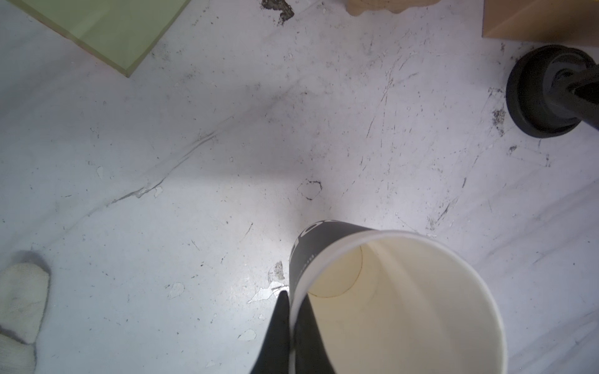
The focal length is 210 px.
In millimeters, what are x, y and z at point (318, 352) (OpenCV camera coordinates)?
(7, 46, 62)

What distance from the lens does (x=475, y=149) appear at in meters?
0.23

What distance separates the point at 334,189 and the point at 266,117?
96 mm

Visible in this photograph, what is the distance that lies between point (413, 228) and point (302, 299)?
18.9 centimetres

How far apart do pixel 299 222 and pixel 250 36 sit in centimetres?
17.8

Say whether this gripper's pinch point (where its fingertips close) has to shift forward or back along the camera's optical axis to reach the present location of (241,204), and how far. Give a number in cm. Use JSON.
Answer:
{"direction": "forward", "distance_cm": 11.7}

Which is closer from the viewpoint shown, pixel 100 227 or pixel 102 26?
pixel 102 26

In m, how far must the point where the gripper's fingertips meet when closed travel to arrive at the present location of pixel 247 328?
0.16

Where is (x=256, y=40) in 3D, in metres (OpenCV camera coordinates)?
(-0.037, -0.131, 0.206)

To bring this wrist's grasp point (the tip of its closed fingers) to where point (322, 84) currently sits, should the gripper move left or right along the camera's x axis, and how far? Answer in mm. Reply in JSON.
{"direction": "right", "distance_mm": 29}

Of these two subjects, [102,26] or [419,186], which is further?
[419,186]

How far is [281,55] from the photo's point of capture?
0.682 ft

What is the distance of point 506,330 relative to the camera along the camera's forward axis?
23.7 cm

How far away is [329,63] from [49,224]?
30.8 centimetres

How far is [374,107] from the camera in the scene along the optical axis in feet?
0.71

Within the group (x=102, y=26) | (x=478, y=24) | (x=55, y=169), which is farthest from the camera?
(x=478, y=24)

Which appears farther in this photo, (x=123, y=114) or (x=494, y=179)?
(x=494, y=179)

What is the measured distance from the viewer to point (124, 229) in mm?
205

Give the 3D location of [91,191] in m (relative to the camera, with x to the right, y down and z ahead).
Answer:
(-0.194, 0.006, 0.202)

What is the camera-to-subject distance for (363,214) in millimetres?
220

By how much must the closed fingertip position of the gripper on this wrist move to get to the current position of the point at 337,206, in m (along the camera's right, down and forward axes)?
(0.046, -0.029, 0.124)

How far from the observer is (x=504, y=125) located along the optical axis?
22.7cm

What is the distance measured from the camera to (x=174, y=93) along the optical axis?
203 mm

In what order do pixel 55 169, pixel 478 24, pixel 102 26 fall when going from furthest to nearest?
pixel 478 24, pixel 55 169, pixel 102 26

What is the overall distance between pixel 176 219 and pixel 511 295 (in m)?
0.37

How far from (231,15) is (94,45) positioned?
0.11 m

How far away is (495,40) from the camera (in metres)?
0.22
